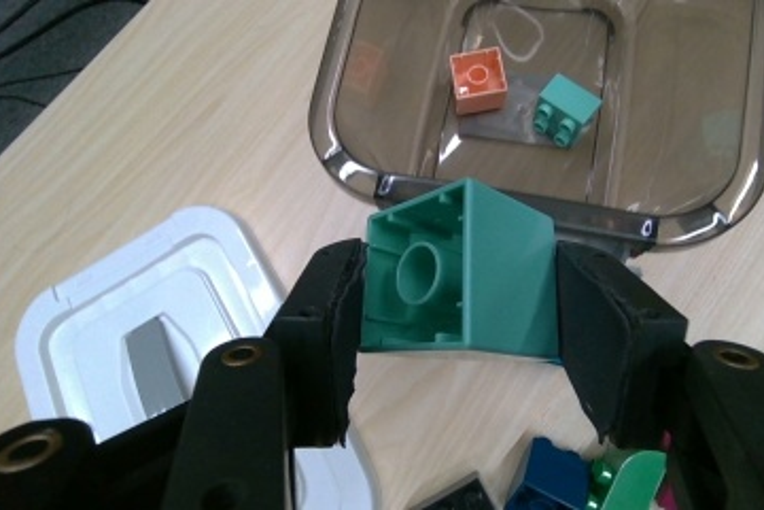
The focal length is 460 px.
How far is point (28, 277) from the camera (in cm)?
31.8
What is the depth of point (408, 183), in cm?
16.6
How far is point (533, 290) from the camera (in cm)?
9.8
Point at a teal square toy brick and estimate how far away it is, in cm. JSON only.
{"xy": [567, 105], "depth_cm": 26.6}
